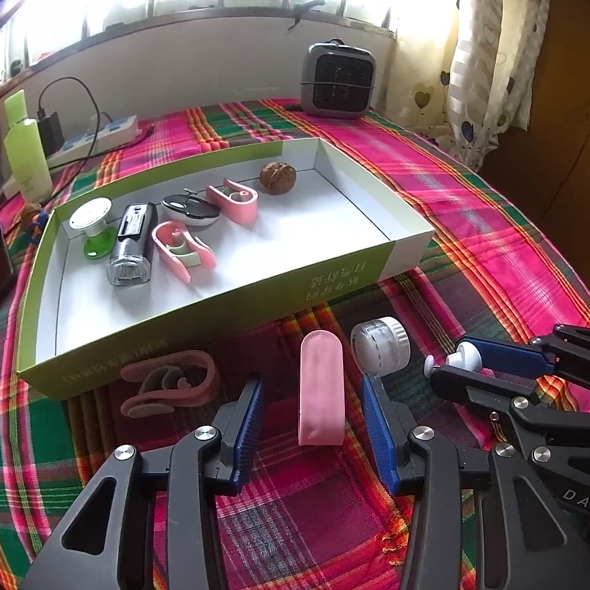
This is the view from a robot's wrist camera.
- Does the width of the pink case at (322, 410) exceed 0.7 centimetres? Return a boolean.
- true
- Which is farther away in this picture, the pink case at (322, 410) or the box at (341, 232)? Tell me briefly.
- The box is the farther one.
